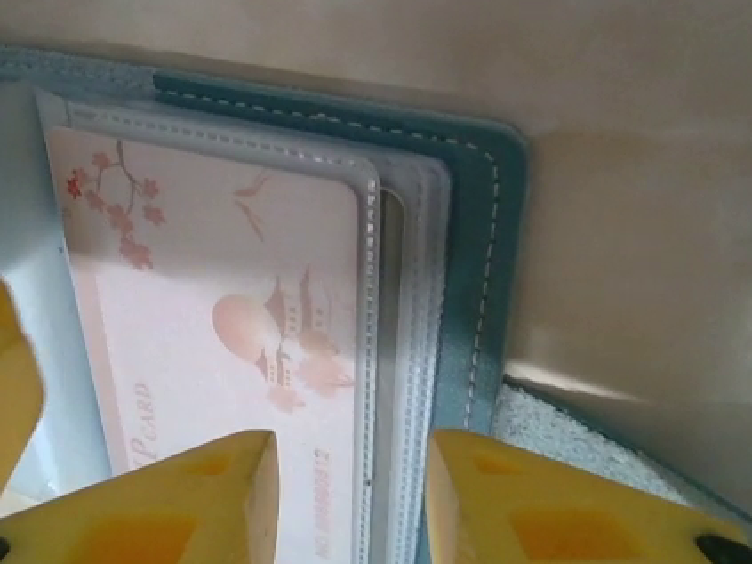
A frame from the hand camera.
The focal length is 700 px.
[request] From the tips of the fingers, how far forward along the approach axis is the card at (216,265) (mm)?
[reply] 25
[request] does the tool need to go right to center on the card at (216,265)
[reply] no
